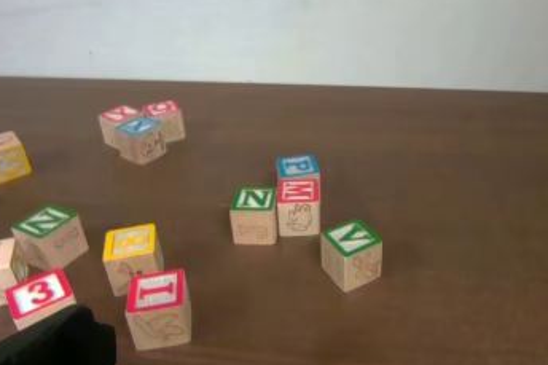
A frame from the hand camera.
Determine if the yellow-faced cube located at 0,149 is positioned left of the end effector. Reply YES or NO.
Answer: YES
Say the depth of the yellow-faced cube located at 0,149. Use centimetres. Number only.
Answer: 43.0
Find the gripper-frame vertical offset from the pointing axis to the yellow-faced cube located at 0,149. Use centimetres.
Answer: down: 10.8
